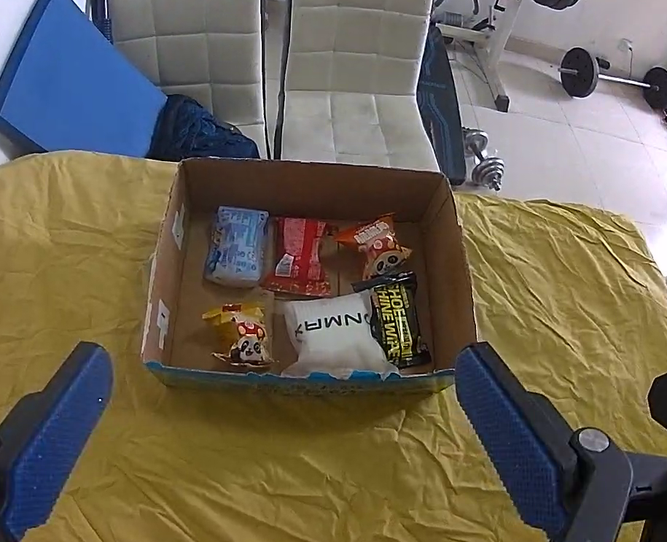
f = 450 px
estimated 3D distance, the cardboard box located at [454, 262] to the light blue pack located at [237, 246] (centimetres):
24.7
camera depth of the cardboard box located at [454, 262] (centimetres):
49.2
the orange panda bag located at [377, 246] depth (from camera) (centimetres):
51.8
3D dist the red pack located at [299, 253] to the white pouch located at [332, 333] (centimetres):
11.4
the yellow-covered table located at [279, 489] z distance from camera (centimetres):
43.2
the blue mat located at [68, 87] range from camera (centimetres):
62.0
